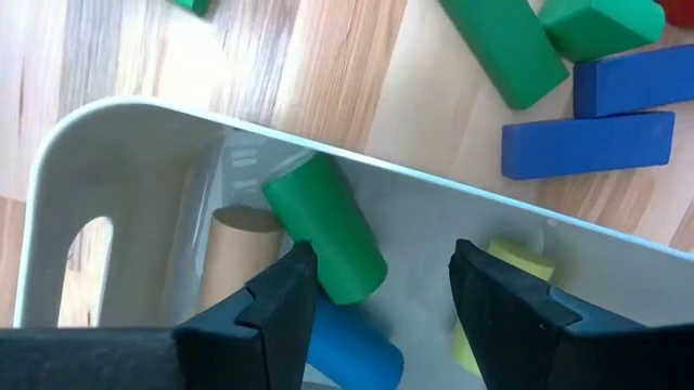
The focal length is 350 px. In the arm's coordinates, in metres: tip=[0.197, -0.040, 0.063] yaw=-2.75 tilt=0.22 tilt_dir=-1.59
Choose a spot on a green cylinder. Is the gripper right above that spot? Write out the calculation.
Green cylinder: at (317, 210)
Going straight down, the gripper lands at: (364, 228)
Error right in the image ≈ -0.021 m
Error up in the image ≈ 0.010 m
Image right, in the arm's axes = (cos(yaw), sin(yaw)) = (cos(-2.75), sin(-2.75)) = (-0.924, -0.382)
Image up, in the arm's axes = (-sin(yaw), cos(yaw)) = (0.382, -0.924)
Move = error right * image right + error up * image up = -0.021 * (-0.924, -0.382) + 0.010 * (0.382, -0.924) = (0.023, -0.001) m
Target = tip + move = (0.197, -0.040) + (0.023, -0.001) = (0.220, -0.041) m
Distance to move = sqrt(0.023^2 + (-0.001)^2) = 0.023 m
Lined up (within 0.02 m)? 0.023 >= 0.02, so no
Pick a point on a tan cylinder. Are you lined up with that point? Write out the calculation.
Tan cylinder: at (246, 231)
Going straight down, the gripper lands at: (364, 228)
Error right in the image ≈ -0.049 m
Error up in the image ≈ 0.003 m
Image right, in the arm's axes = (cos(yaw), sin(yaw)) = (cos(-2.75), sin(-2.75)) = (-0.924, -0.382)
Image up, in the arm's axes = (-sin(yaw), cos(yaw)) = (0.382, -0.924)
Move = error right * image right + error up * image up = -0.049 * (-0.924, -0.382) + 0.003 * (0.382, -0.924) = (0.046, 0.016) m
Target = tip + move = (0.197, -0.040) + (0.046, 0.016) = (0.243, -0.024) m
Distance to move = sqrt(0.046^2 + 0.016^2) = 0.049 m
Lined up (within 0.02 m)? 0.049 >= 0.02, so no
